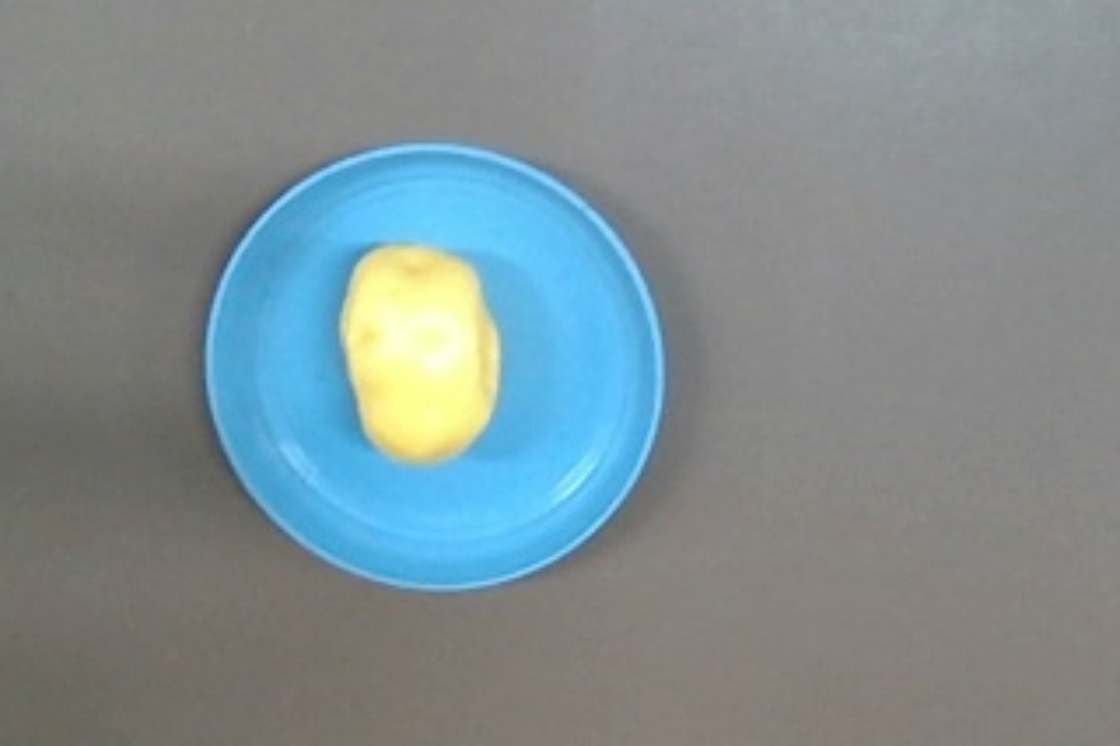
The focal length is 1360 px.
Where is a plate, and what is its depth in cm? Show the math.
Pixel: (474, 520)
Edges: (208, 365), (663, 365)
Size in pixels = 663 - 208 = 455 px
Real size ≈ 19.6 cm
Distance from the camera = focal length · real size / size in pixels = 1360 · 19.6 / 455 = 58.6 cm
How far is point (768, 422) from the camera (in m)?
0.617
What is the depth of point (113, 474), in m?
0.618
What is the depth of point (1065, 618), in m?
0.649
